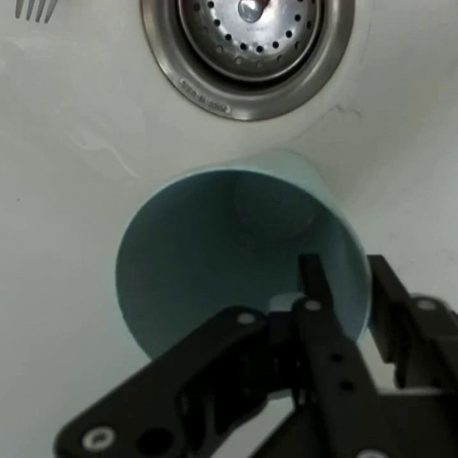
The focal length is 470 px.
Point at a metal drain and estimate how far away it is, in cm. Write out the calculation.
Location: (242, 105)
Endpoints: (156, 60), (341, 60)
Apparent size = 341 − 156 = 185 px
Real size ≈ 10.7 cm
Distance from the camera = focal length × real size ÷ apparent size = 470 × 10.7 ÷ 185 = 27.2 cm
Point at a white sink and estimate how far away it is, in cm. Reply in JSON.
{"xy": [7, 254], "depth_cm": 30.7}
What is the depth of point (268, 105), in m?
0.278
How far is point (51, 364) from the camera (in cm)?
32.9
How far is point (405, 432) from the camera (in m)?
0.084
